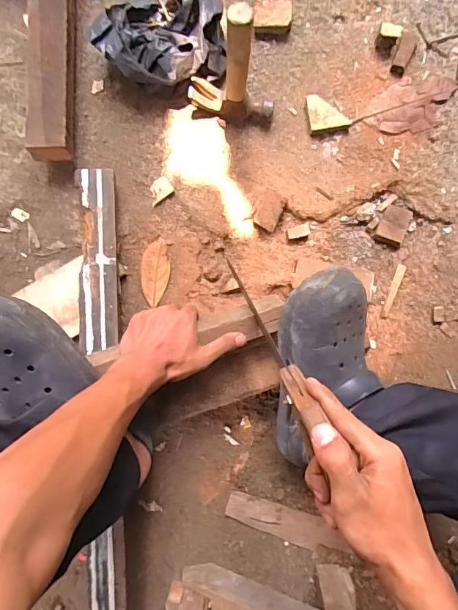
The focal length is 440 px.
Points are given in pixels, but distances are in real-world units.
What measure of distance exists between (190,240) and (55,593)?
598 millimetres

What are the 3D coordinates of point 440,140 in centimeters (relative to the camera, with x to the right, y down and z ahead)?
(33.1, -25.8, 69.5)

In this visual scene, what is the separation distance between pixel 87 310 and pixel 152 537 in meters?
0.369

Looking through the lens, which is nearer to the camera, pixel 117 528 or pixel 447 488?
pixel 447 488

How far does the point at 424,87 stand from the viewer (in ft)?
2.281

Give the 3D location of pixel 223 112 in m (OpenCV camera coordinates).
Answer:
(-0.007, -0.292, 0.685)

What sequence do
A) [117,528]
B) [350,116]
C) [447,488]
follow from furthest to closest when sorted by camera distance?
1. [350,116]
2. [117,528]
3. [447,488]

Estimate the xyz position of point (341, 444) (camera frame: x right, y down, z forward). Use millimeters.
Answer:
(77, 96, 295)

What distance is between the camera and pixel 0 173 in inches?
27.70

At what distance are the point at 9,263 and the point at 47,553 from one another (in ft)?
1.732

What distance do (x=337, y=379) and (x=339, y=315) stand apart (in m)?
0.077

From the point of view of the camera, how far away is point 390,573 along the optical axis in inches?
11.29

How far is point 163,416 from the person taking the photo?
1.875 ft

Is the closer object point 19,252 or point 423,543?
point 423,543

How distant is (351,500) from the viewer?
291 millimetres

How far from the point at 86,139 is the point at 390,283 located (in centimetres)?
52.6

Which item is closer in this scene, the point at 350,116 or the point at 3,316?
the point at 3,316

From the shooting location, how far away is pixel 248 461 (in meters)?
0.666

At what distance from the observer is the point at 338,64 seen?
0.709 metres

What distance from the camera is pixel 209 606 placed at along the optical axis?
0.571 metres

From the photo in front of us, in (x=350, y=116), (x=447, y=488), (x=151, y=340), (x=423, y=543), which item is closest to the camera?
(x=423, y=543)

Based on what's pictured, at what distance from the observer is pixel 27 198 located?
2.294ft

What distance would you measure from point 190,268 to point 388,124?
37.9 centimetres
